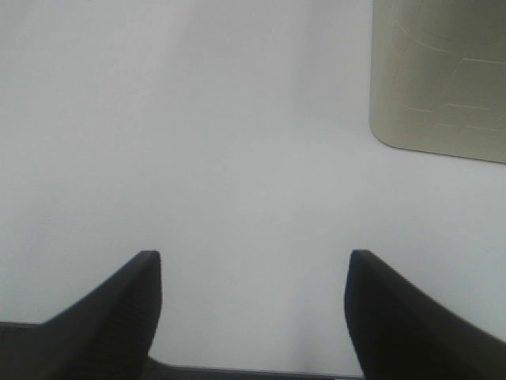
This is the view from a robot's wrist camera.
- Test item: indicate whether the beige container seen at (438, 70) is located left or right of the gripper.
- I'm going with right.
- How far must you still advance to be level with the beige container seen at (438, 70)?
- The beige container seen at (438, 70) is 225mm ahead.
